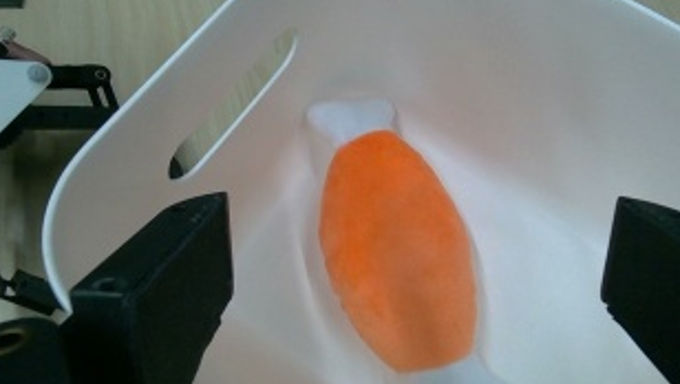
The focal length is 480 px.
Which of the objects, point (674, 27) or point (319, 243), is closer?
point (674, 27)

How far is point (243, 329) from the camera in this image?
26.2 centimetres

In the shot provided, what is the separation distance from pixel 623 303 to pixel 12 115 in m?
0.206

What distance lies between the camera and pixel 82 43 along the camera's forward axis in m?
0.327

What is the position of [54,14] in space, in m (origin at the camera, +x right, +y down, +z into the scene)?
(-0.193, -0.121, 0.334)

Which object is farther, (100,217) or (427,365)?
(427,365)

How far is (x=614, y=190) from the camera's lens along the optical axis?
0.257 meters

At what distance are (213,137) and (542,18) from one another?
203 mm

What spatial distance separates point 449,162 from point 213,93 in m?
0.170

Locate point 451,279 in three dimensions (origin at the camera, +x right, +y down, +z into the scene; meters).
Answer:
(0.055, 0.043, 0.235)

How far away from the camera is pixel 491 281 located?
0.279 metres

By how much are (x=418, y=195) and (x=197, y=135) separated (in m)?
0.149

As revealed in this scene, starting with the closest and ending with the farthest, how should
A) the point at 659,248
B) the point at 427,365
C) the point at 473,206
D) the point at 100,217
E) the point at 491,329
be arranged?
1. the point at 659,248
2. the point at 100,217
3. the point at 427,365
4. the point at 491,329
5. the point at 473,206

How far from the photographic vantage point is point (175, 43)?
331mm

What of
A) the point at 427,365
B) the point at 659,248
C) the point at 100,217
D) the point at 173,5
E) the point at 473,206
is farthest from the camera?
the point at 173,5

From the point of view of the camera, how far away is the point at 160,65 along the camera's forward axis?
32.4 cm

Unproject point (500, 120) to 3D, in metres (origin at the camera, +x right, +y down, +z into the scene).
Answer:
(0.092, -0.041, 0.270)

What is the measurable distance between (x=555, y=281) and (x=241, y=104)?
8.88 inches

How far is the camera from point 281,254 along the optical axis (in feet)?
0.917

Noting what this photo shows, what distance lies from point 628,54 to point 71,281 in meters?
0.220

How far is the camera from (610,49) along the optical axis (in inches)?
7.80

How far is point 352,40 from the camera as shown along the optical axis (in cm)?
25.9

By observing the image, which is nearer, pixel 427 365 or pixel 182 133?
pixel 182 133
